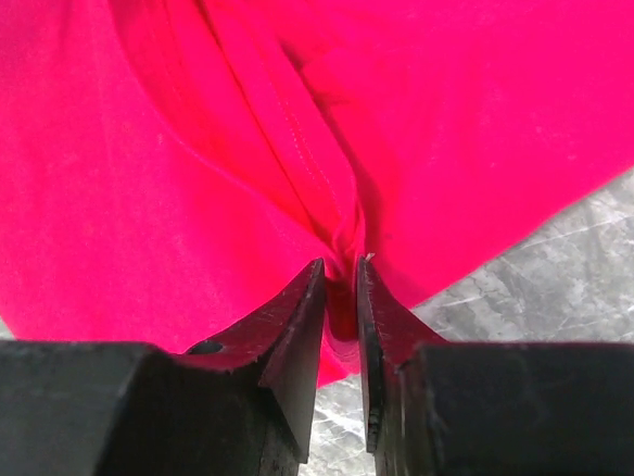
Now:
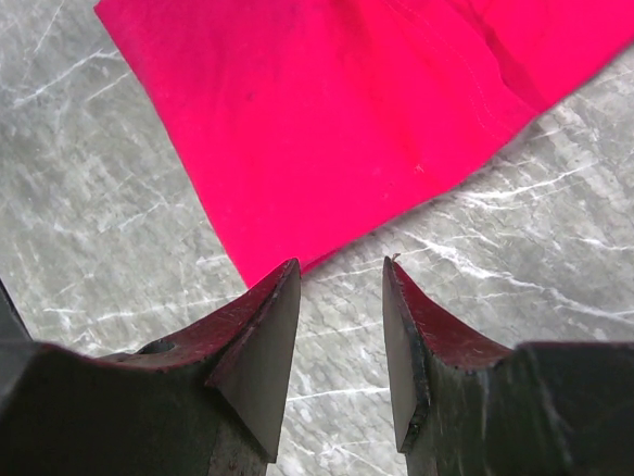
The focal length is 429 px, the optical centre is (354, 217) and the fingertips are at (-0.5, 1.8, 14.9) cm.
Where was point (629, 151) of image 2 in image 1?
[556, 327]
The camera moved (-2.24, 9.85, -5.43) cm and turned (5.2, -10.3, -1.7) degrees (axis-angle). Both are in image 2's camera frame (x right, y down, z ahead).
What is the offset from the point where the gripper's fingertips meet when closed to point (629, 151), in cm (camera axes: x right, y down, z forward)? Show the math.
Match in image 1: (556, 327)
Lens distortion: small
With the camera's turn undone = (556, 327) rotated by (-5.2, 10.3, 1.7) degrees = (664, 393)
Parallax in y = 393 - 151 = 242 px
Pixels from centre = 393 - 217 = 176 px
Depth = (focal length · move down - pixels from centre · move ahead) / parallax = (429 · 9.85 - 176 · (-5.43)) / 242 = (4225.65 - (-955.68)) / 242 = 5181.33 / 242 = 21.4 cm
Right of the camera ≈ 13.9 cm
Down from the camera ≈ -3.3 cm
From the fingertips = (right, down, depth) - fingertips = (13.9, -3.3, 21.4) - (-0.5, 1.8, 14.9) = (14.4, -5.1, 6.5) cm
Is that point where the fingertips would close? no
